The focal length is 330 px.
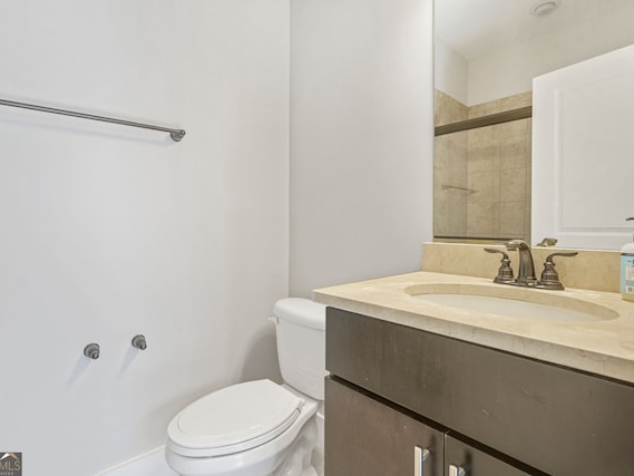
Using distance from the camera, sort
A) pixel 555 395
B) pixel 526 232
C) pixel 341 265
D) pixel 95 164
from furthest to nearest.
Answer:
1. pixel 341 265
2. pixel 95 164
3. pixel 526 232
4. pixel 555 395

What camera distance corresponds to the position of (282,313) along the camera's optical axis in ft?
4.67

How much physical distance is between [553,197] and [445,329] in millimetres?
644

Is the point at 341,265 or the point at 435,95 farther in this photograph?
the point at 341,265

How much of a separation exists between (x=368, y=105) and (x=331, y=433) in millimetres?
1213

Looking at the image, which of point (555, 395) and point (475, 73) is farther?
point (475, 73)

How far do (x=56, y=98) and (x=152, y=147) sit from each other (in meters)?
0.33

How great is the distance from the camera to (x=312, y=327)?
1311mm

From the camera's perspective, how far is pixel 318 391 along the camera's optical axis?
1.33 meters

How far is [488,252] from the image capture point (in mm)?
1018

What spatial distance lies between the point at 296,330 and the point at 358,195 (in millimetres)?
633

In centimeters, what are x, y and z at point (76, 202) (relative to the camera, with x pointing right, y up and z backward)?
(-87, 13, -117)

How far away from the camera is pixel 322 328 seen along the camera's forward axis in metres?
1.28

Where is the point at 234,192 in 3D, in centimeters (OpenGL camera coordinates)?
(-40, 22, -158)

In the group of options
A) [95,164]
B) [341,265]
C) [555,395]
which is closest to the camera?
[555,395]

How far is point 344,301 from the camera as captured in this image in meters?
0.75

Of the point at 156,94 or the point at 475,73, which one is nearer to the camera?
the point at 475,73

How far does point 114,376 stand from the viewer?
126cm

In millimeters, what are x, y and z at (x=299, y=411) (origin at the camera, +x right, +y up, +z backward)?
(-64, -612, -1166)

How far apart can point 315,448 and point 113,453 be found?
819 millimetres

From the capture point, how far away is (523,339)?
494mm

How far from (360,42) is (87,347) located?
1635 millimetres

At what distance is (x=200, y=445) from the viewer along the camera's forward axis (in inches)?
37.6
